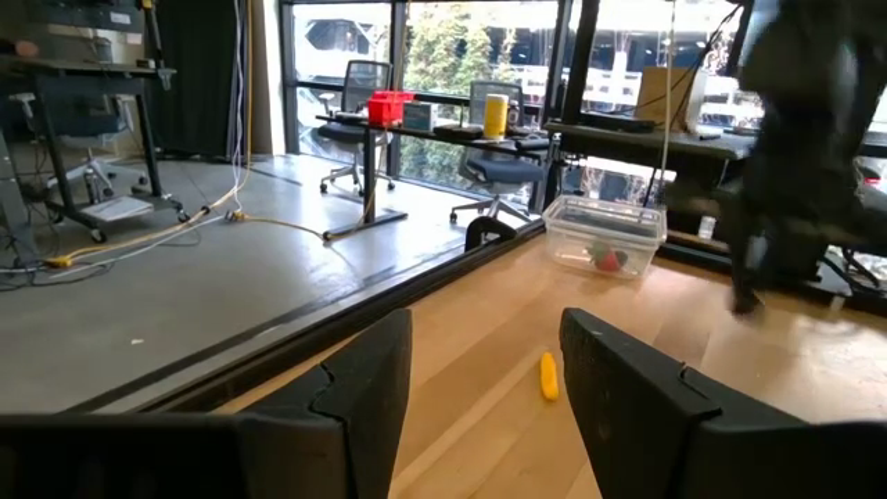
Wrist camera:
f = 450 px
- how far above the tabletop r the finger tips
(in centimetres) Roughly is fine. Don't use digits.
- Twenty centimetres
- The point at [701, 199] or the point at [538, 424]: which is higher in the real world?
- The point at [701, 199]
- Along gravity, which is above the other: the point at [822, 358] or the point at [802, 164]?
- The point at [802, 164]
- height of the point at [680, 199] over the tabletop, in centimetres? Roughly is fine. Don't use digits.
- Sixteen centimetres
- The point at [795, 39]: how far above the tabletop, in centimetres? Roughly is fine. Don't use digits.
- Twenty-nine centimetres
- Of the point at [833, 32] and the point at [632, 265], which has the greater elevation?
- The point at [833, 32]
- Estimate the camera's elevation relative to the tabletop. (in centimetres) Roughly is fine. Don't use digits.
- Twenty-six centimetres
